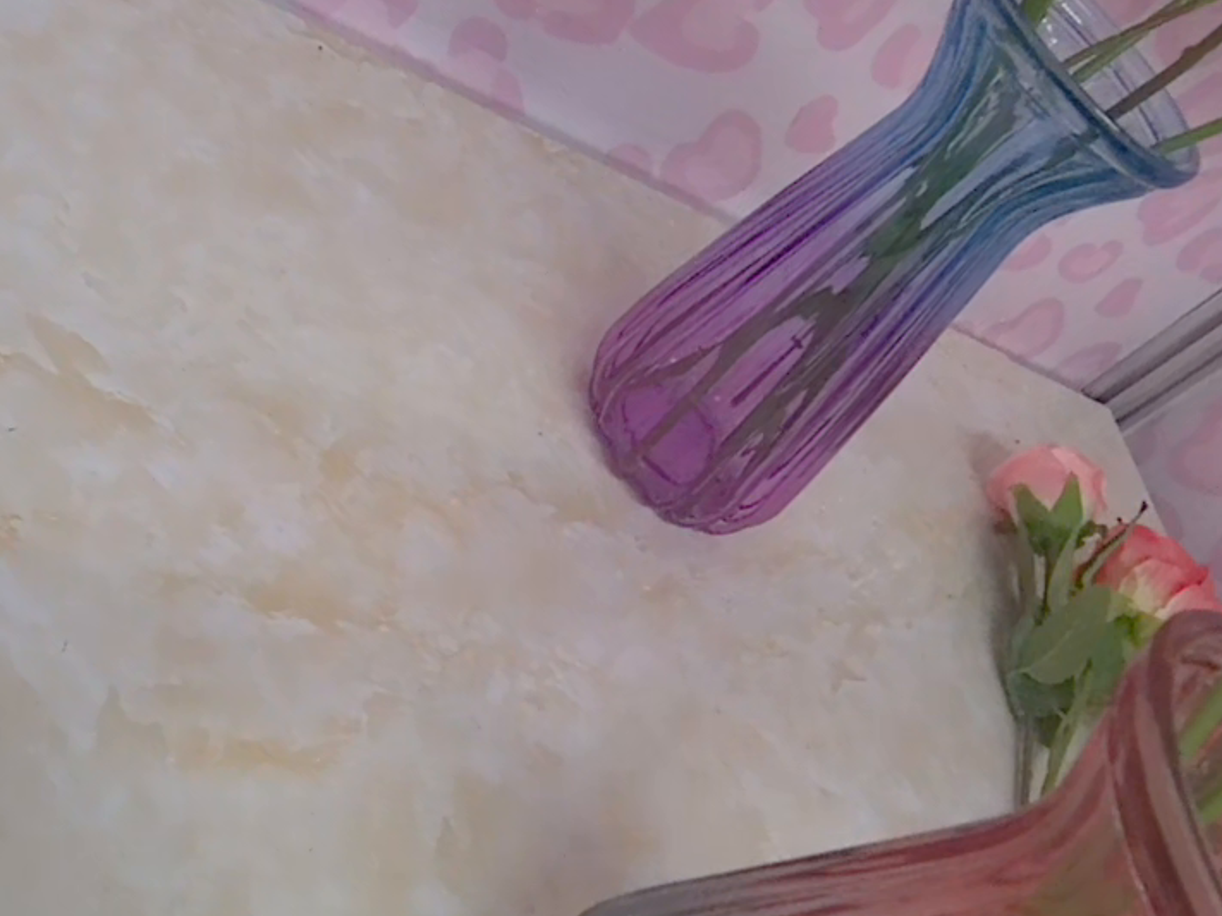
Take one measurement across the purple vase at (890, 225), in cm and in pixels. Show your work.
True size ≈ 21.2 cm
Edges: (609, 461), (1068, 76)
Size in pixels = √((1068 - 609)² + (461 - 76)²) = 599 px
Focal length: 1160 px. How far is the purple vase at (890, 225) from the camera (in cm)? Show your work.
Depth = focal length × true size / size in pixels = 1160 × 21.2 / 599 = 41.1 cm
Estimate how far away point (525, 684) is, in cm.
41.4
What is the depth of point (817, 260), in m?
0.432
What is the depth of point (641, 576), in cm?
47.6
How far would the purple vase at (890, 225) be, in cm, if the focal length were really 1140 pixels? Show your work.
Depth = focal length × true size / size in pixels = 1140 × 21.2 / 599 = 40.3 cm
